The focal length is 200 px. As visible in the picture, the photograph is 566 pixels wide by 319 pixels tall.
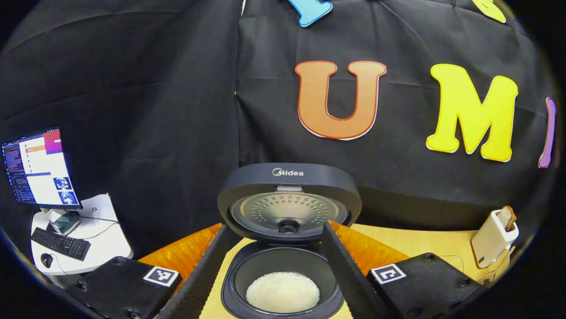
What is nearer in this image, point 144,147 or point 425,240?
point 425,240

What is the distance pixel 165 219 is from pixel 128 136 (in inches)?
17.49

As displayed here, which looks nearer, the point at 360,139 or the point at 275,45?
the point at 360,139

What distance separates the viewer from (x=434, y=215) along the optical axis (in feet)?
1.609

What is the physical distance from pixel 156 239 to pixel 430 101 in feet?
4.079

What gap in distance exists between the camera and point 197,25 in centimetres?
56.4

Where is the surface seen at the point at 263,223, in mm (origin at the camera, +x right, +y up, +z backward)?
(-36, -136, -341)

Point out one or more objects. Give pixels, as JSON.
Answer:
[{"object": "monitor", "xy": [36, 169]}, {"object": "dark rice cooker", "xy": [284, 310]}, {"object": "toaster", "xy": [492, 238]}]

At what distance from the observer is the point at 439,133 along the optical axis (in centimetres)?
41.8

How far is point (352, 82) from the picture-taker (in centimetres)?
55.5

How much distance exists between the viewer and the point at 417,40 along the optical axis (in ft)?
1.184

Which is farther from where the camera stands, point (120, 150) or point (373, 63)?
point (120, 150)

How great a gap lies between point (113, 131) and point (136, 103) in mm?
155

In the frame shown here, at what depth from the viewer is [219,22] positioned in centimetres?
61.5

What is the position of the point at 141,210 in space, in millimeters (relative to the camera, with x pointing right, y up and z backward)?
(-612, -266, -655)

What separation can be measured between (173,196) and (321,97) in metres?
0.753

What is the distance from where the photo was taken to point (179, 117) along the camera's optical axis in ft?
2.188

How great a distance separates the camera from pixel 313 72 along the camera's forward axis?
619mm
